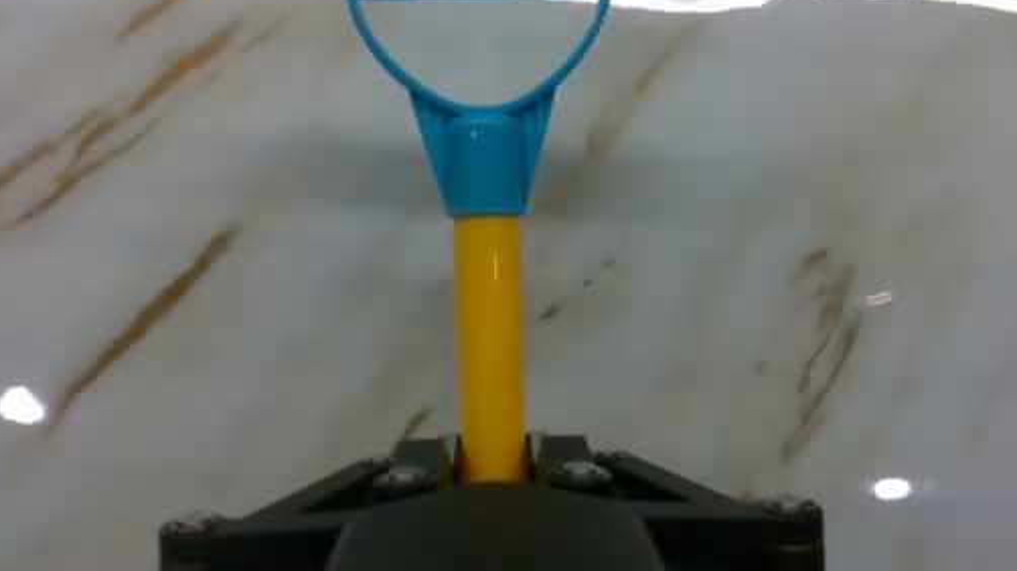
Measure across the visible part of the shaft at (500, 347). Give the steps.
Real size ≈ 1.1 cm
Edges: (459, 349), (524, 347)
Size in pixels = √((524 - 459)² + (349 - 347)²) = 65 px
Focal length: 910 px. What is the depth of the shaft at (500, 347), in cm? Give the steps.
Distance from the camera = focal length · real size / size in pixels = 910 · 1.1 / 65 = 15.4 cm
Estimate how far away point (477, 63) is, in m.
0.333
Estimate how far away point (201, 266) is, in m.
0.315
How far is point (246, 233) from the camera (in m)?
0.318
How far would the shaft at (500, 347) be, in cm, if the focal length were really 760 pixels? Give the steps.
Distance from the camera = focal length · real size / size in pixels = 760 · 1.1 / 65 = 12.9 cm
